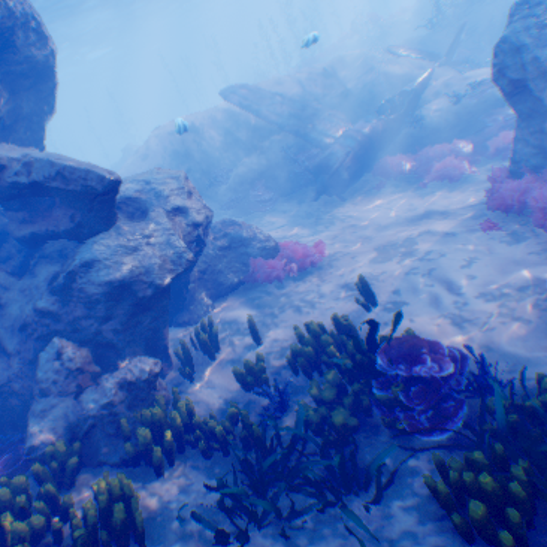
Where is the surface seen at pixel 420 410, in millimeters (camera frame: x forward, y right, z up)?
(6551, 1765, -1657)

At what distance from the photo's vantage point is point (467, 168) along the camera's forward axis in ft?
47.6

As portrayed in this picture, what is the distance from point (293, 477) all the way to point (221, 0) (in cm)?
7582

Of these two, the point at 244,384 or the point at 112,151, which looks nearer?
the point at 244,384

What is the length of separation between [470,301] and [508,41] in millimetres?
5304

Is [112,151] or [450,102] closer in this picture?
[450,102]

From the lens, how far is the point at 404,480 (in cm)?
606

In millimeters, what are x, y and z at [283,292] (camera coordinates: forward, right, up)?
(10906, 141, -362)

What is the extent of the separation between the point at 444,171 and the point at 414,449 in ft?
33.0

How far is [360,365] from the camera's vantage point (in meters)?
6.75

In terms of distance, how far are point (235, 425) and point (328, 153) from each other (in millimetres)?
11005

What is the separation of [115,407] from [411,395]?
4156mm

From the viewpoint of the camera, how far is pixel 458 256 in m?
9.61

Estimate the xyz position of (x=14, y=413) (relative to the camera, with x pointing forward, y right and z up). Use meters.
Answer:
(8.18, -4.63, -2.47)

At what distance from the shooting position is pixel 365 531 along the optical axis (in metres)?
5.21

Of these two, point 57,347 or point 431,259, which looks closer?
point 57,347

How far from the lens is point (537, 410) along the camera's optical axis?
569cm

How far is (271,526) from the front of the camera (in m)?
5.95

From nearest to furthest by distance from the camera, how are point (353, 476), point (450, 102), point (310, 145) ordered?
1. point (353, 476)
2. point (450, 102)
3. point (310, 145)

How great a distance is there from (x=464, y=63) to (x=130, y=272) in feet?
60.0

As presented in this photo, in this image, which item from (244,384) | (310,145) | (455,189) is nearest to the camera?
(244,384)

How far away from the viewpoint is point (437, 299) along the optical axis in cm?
872

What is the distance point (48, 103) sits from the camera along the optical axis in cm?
1164
